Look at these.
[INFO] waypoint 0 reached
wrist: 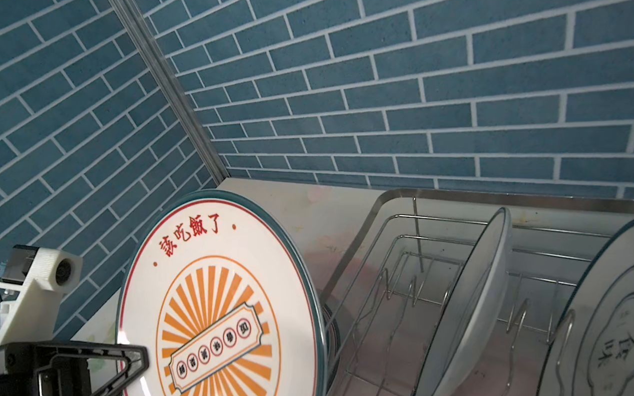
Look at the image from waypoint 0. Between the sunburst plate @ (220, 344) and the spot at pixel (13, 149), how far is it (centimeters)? 62 cm.
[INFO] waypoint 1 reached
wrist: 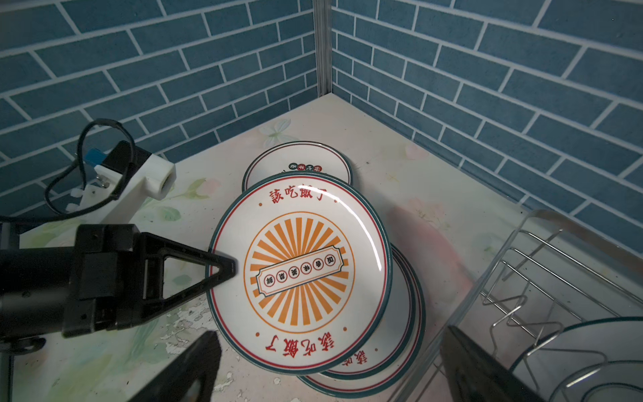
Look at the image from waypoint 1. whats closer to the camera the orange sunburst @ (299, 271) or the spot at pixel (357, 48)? The orange sunburst @ (299, 271).
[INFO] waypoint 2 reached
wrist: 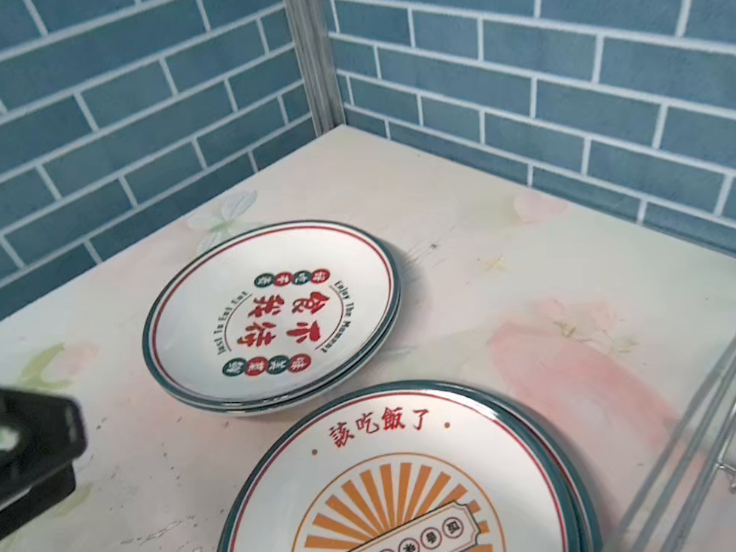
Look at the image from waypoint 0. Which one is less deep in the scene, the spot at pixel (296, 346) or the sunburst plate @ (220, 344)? The spot at pixel (296, 346).
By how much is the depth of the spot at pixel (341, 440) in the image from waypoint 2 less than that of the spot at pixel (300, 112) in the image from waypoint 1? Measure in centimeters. 29 cm.
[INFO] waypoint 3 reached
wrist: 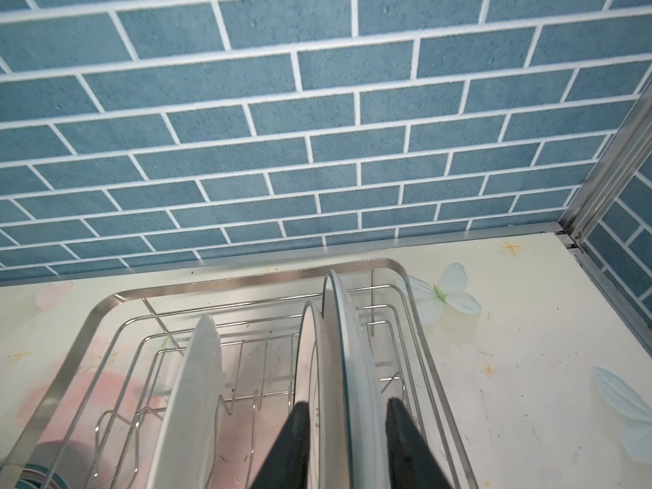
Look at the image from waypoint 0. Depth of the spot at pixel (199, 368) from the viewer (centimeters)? 21 cm.
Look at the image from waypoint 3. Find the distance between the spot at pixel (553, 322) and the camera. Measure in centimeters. 32 cm.
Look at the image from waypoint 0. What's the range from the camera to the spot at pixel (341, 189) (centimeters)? 67 cm.
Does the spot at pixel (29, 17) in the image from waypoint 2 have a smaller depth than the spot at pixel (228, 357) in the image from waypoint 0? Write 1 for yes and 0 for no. 0
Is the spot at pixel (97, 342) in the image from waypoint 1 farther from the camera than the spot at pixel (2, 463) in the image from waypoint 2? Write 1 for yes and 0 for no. 1
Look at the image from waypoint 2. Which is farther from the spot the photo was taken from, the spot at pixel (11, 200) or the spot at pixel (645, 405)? The spot at pixel (11, 200).
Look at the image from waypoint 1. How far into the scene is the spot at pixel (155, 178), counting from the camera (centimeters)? 19 cm.
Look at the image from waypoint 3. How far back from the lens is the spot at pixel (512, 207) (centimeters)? 43 cm.
